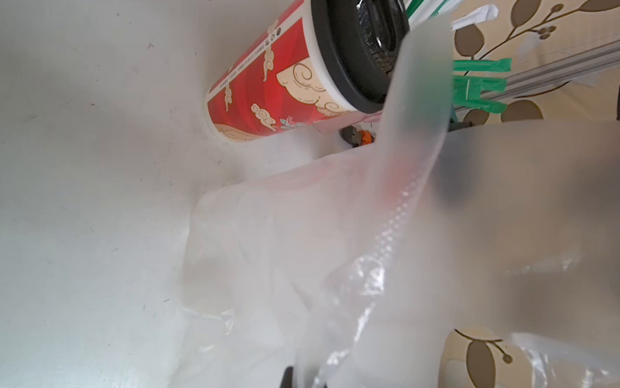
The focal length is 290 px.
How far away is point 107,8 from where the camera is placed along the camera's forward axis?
238mm

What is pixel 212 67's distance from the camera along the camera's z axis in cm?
29.9

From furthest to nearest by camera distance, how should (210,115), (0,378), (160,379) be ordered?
(210,115) > (160,379) > (0,378)

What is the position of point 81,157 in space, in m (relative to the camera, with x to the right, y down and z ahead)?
(-0.169, -0.025, 0.212)

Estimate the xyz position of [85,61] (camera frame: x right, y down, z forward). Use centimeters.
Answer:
(-16.9, -9.3, 22.2)

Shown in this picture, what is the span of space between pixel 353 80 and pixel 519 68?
0.70 m

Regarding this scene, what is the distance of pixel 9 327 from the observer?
17.3cm

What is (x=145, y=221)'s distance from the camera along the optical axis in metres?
0.24

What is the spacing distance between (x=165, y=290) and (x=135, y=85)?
0.16m

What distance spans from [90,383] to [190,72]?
256 millimetres

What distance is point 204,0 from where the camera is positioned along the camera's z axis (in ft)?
0.99

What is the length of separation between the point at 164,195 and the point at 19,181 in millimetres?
91

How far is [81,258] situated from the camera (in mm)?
204

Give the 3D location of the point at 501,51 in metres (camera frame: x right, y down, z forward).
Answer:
(0.408, -0.282, 0.653)

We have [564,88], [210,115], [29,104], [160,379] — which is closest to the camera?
[29,104]

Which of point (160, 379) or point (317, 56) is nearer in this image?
point (317, 56)

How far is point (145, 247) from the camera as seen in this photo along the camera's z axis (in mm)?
235

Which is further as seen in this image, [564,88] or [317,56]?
[564,88]

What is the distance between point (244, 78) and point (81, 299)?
7.68 inches

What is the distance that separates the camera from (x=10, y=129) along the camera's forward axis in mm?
187

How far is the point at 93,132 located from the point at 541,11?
734mm

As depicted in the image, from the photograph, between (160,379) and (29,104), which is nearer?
(29,104)

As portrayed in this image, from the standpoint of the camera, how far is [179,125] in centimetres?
26.8
